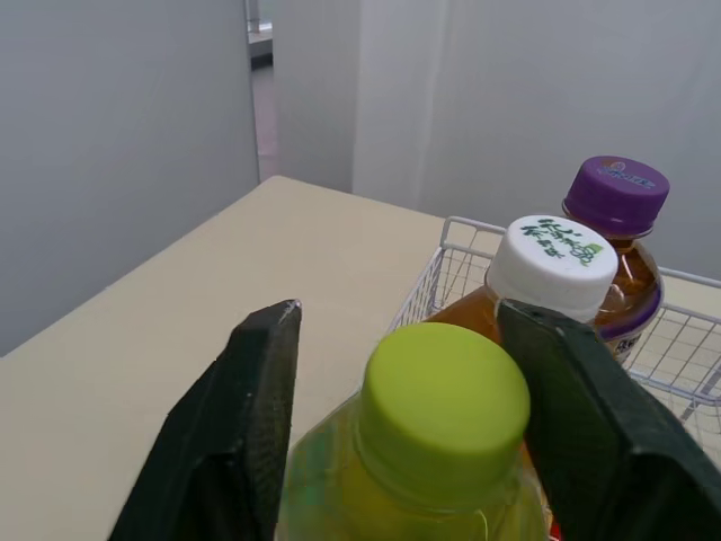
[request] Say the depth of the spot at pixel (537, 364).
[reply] Approx. 7.9 cm
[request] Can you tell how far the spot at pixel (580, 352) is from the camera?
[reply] Approx. 7.0 cm
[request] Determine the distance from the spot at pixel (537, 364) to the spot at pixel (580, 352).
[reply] Approx. 1.1 cm
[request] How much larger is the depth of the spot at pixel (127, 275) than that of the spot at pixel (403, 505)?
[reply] Approx. 49.5 cm
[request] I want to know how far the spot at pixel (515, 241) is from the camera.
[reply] Approx. 11.3 cm
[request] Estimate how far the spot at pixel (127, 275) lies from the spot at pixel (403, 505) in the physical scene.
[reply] Approx. 58.5 cm
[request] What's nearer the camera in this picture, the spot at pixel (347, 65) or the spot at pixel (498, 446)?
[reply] The spot at pixel (498, 446)
